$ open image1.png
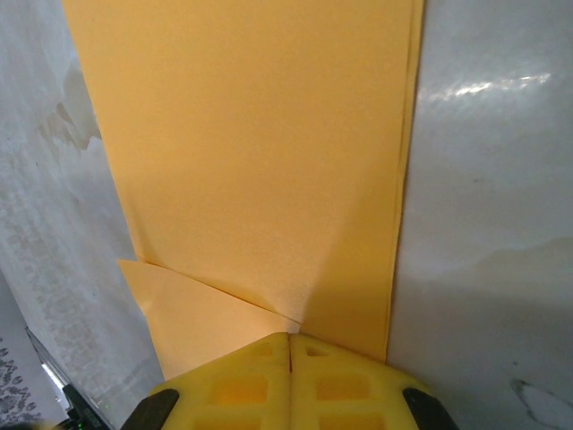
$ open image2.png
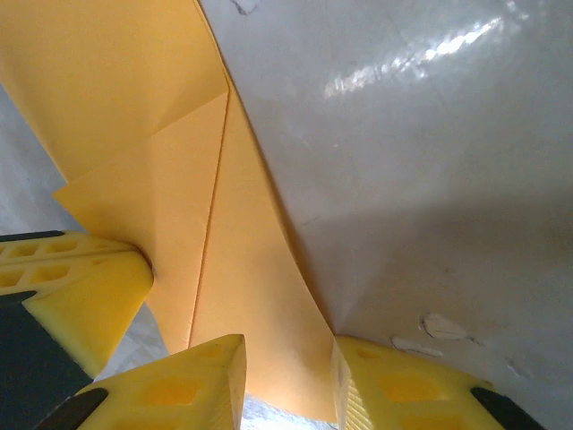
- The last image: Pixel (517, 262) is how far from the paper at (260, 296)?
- Roughly 6 centimeters
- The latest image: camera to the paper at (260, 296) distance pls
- Roughly 10 centimeters
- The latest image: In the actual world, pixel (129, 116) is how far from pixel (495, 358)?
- Roughly 10 centimeters
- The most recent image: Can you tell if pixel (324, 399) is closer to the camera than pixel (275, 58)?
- Nope
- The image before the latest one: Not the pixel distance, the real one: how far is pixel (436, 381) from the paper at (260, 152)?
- Roughly 6 centimeters
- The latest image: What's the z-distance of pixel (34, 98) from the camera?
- Roughly 12 centimeters
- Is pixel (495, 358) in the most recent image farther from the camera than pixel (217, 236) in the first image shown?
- Nope
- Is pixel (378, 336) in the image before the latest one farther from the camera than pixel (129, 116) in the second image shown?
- Nope
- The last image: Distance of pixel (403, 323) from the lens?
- Roughly 7 centimeters
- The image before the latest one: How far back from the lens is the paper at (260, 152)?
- Roughly 8 centimeters
